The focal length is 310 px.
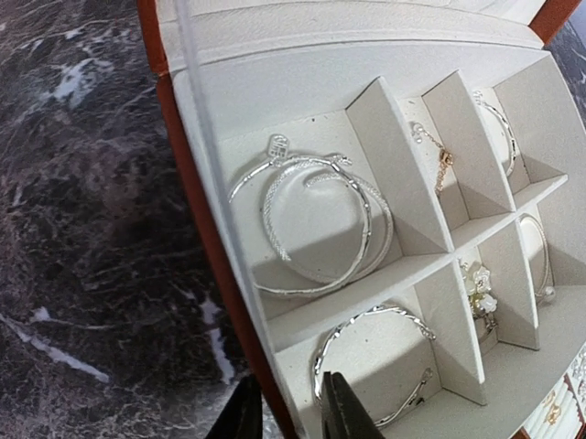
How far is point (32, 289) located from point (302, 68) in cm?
14.5

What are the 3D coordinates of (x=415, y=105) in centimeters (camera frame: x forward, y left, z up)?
(15.6, -7.2, 6.4)

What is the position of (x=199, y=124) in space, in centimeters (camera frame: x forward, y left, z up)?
(7.5, 2.2, 2.4)

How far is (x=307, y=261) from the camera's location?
13.4 cm

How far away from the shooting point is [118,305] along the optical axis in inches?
4.59

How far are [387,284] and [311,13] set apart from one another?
10.3cm

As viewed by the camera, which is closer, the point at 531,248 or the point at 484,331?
the point at 484,331

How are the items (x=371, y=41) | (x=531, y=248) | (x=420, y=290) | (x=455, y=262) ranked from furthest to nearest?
1. (x=531, y=248)
2. (x=420, y=290)
3. (x=455, y=262)
4. (x=371, y=41)

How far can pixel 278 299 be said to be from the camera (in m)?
0.127

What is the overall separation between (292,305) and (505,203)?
12.0 centimetres

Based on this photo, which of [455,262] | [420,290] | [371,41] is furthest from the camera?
[420,290]

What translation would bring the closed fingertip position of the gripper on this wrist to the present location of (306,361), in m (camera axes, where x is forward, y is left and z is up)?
(0.034, -0.007, -0.007)

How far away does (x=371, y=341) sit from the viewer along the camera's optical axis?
135mm

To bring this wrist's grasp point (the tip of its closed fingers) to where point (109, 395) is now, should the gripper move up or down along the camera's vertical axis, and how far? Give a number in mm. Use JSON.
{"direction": "down", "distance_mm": 23}

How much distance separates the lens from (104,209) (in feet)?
0.394

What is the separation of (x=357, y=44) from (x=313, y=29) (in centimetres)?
1.6

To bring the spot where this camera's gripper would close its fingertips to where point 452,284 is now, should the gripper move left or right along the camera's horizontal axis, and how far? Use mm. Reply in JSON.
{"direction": "right", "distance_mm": 71}

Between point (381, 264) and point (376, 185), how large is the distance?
3.8cm

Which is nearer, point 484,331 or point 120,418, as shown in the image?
point 120,418

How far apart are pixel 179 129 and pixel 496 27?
6.43 inches

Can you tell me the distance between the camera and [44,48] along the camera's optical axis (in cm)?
11.8

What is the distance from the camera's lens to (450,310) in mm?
127

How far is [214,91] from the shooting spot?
94 mm

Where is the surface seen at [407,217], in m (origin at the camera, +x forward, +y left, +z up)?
(0.135, -0.055, 0.002)

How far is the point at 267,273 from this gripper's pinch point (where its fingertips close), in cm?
5.0

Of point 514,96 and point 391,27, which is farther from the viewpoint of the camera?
point 514,96

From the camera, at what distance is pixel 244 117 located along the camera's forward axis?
0.118m
